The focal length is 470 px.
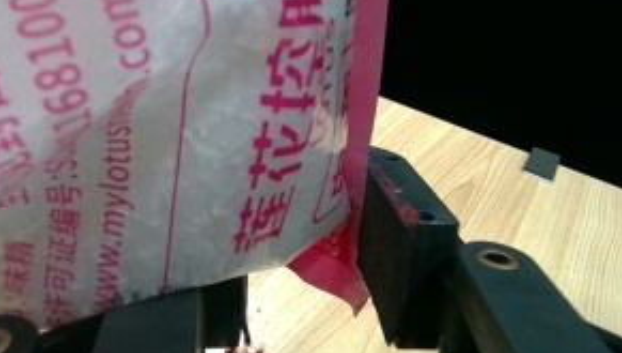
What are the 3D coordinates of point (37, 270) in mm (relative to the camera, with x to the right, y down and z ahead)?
(-37, 13, 59)

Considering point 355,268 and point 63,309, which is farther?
point 355,268

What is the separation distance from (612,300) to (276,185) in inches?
10.19

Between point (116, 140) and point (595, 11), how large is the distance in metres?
0.523

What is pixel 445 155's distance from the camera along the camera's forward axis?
0.362m

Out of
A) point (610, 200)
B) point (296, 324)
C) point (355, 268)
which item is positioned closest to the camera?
point (355, 268)

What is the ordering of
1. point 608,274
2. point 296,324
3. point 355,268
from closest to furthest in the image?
point 355,268
point 296,324
point 608,274

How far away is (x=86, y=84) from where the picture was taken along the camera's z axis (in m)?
0.051

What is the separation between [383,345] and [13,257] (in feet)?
0.583

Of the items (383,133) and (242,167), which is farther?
(383,133)

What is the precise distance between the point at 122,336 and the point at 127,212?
0.052ft

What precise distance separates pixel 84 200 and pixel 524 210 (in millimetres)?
310

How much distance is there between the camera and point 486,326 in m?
0.065

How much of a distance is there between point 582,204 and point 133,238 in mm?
346

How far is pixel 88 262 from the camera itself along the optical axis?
2.38 inches

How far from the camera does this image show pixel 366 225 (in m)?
0.093

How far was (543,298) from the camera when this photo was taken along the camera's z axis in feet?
0.223

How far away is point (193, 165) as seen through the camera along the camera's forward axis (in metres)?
0.060

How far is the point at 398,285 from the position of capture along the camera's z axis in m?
0.080

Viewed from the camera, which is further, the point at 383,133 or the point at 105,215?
the point at 383,133

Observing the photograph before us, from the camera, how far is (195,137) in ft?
0.194

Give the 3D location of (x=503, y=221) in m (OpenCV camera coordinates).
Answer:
(0.118, 0.027, 0.303)

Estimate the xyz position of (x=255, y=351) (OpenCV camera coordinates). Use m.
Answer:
(-0.023, 0.072, 0.191)
